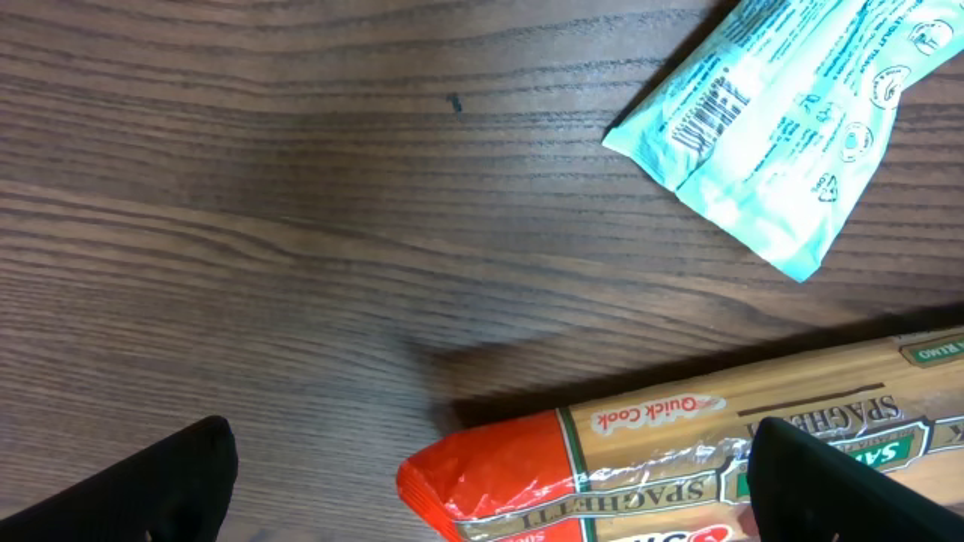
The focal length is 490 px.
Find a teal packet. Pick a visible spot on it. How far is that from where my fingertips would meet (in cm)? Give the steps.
Where the fingertips would meet: pixel (480, 445), depth: about 9.5 cm
Teal packet: pixel (784, 121), depth: about 15.8 cm
Forward = object depth - fingertip depth = 15.8 - 9.5 = 6.3 cm
Right of the fingertips: about 9.8 cm
Down from the fingertips: about -8.3 cm
Straight-line distance = sqrt(forward^2 + right^2 + down^2) = sqrt(6.3^2 + 9.8^2 + (-8.3)^2) = 14.3 cm
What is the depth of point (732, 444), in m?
0.181
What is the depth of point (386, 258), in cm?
20.0
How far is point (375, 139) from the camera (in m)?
0.185
